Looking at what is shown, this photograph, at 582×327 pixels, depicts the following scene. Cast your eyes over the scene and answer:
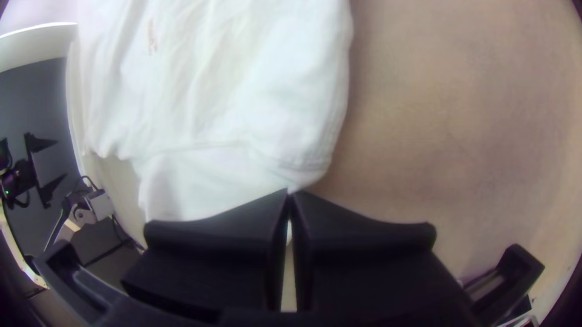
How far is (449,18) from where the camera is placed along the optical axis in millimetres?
67

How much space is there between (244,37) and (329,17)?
0.051 metres

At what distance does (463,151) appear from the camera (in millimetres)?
79

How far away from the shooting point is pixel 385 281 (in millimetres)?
32

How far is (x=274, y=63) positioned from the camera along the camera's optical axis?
0.328 ft

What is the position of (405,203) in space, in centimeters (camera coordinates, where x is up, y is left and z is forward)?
(-3.5, -6.3, 9.8)

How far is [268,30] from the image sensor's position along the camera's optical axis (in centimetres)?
10.0

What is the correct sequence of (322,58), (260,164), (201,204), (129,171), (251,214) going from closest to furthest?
(251,214) → (322,58) → (260,164) → (201,204) → (129,171)

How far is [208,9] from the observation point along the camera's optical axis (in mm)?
110

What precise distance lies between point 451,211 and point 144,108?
0.246 metres

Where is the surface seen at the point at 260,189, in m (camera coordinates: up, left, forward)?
(-0.030, 0.018, 0.120)

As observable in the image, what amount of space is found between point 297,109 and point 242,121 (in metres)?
0.035

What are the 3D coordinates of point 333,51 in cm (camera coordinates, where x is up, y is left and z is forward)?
(3.8, -1.8, 8.5)

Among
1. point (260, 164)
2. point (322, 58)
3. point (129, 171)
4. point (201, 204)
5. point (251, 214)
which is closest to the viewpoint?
point (251, 214)

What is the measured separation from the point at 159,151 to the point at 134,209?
0.213 m

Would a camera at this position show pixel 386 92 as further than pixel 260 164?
No

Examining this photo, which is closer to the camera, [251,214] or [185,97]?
[251,214]

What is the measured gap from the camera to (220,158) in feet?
0.420

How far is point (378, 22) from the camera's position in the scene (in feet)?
0.271

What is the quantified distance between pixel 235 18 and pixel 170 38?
0.211 ft

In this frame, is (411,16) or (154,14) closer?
(411,16)

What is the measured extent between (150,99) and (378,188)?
0.187 meters

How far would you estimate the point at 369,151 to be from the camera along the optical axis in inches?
3.96
